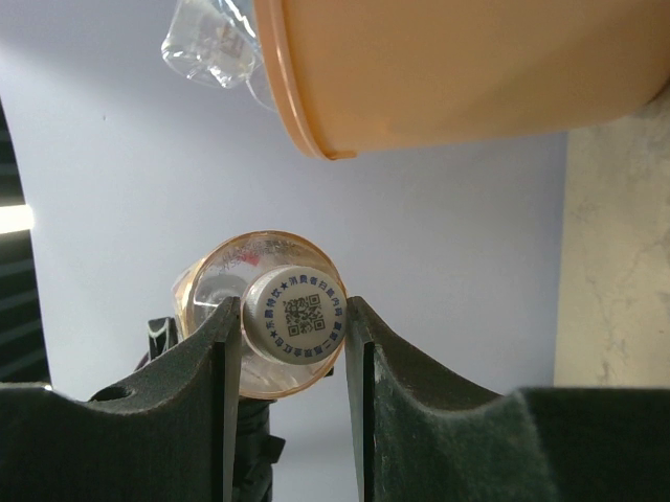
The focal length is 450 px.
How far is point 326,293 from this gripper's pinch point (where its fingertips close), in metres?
0.024

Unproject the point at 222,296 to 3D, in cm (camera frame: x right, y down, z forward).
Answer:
(-3.8, 1.6, 15.2)

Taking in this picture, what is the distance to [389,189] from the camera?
64.1cm

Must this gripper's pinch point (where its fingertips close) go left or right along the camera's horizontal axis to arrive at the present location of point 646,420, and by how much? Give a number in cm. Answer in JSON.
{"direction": "right", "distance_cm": 3.6}

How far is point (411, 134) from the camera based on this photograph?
1.103ft

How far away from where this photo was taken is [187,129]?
26.96 inches

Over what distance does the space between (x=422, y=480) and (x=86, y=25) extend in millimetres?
840

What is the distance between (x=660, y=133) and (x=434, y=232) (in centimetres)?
34.1

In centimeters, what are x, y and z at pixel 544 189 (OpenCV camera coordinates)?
(26.5, -7.7, 59.3)

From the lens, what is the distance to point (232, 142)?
0.675 metres

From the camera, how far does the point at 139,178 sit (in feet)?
2.373

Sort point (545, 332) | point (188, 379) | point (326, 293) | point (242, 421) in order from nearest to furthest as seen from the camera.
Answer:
1. point (188, 379)
2. point (326, 293)
3. point (242, 421)
4. point (545, 332)

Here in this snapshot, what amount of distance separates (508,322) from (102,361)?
0.715 meters

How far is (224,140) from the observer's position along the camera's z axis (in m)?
0.676

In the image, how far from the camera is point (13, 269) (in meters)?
1.342

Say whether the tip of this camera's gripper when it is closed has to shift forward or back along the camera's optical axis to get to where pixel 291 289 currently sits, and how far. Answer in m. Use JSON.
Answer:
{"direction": "back", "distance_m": 0.025}

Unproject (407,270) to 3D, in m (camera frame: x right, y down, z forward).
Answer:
(0.103, 0.028, 0.659)

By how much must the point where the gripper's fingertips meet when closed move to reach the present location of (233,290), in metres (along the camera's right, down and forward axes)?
(-0.021, -0.005, 0.002)

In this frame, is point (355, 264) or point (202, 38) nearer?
point (202, 38)

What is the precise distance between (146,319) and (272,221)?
1.009 ft

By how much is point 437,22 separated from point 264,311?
21.8 centimetres

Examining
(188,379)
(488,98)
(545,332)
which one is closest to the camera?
(188,379)

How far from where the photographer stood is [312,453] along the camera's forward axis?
75.5 centimetres

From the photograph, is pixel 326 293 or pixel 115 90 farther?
pixel 115 90

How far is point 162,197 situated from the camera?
0.721 metres

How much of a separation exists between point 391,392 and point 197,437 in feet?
0.108

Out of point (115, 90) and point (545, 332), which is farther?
point (115, 90)
